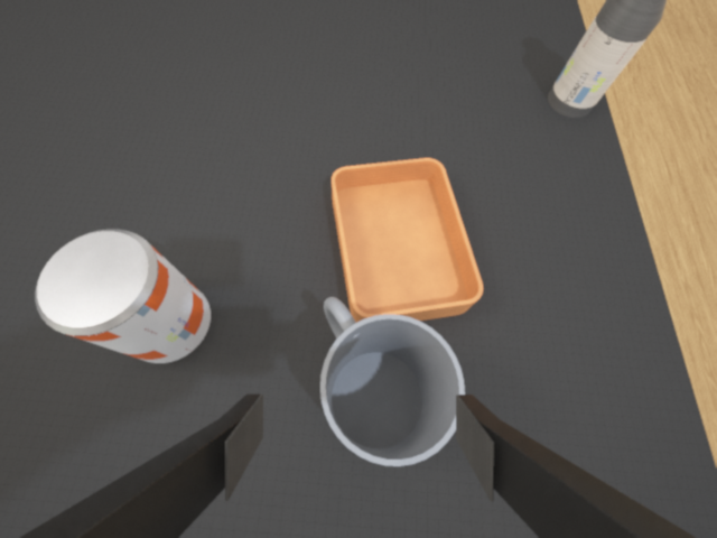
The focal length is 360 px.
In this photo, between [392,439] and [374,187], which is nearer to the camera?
[392,439]

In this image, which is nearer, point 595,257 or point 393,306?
point 393,306

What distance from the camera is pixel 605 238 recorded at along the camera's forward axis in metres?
0.380

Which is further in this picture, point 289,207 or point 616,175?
point 616,175

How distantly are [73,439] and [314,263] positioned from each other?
0.243 meters

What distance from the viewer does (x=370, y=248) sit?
362 millimetres

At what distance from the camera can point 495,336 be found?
1.089ft

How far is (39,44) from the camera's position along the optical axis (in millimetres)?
471

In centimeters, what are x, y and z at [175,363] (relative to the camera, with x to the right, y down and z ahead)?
(-16.1, 8.3, 31.1)

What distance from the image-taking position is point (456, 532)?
0.269 m

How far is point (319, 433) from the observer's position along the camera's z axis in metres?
0.293

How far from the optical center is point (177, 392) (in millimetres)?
302

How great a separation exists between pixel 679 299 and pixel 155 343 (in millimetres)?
1693

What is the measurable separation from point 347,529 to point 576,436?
0.202 m

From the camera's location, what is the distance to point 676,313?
128.5 centimetres

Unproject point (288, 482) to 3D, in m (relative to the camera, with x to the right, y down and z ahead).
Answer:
(-0.055, 0.167, 0.278)

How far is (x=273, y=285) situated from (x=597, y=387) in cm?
31.0
